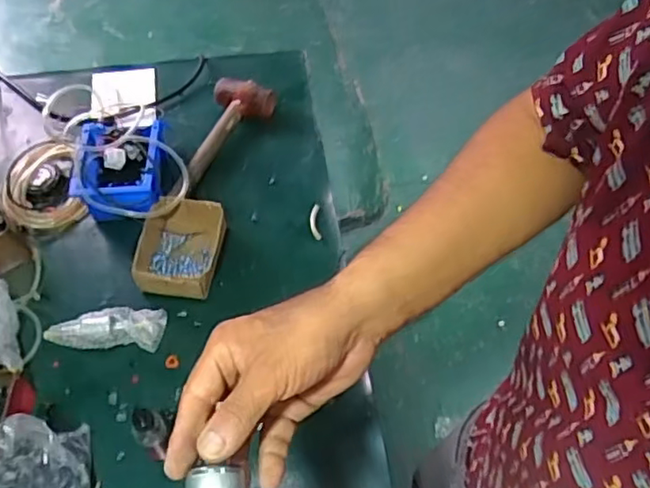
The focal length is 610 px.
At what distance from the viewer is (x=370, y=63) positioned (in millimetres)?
2347

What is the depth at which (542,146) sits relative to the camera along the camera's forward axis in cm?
43.1

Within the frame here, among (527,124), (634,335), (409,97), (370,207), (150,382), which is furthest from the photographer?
(409,97)

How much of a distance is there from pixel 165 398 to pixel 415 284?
0.484 metres

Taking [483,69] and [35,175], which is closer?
[35,175]

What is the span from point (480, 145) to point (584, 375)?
0.664ft

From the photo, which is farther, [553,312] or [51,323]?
[51,323]

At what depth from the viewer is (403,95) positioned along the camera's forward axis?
2.307 m

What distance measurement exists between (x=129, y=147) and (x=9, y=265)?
241 millimetres

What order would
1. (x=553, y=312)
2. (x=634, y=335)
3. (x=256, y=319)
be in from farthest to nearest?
(x=256, y=319) > (x=553, y=312) > (x=634, y=335)

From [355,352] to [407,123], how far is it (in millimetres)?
1912

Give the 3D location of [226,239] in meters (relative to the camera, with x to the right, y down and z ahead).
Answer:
(-0.147, -0.007, 0.915)

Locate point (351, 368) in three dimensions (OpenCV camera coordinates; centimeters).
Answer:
(1.8, 8.3, 40.3)

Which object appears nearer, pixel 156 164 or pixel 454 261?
pixel 454 261

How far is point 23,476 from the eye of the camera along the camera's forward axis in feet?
2.197

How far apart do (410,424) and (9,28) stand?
5.870ft

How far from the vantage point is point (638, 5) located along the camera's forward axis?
0.333 m

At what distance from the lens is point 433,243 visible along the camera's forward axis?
405mm

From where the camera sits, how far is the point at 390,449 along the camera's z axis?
1438mm

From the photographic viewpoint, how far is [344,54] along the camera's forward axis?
7.738ft

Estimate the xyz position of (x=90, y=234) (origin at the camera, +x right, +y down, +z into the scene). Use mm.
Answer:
(-350, -14, 922)

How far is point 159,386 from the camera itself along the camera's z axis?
78.1 cm

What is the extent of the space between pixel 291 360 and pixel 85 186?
61.8 centimetres
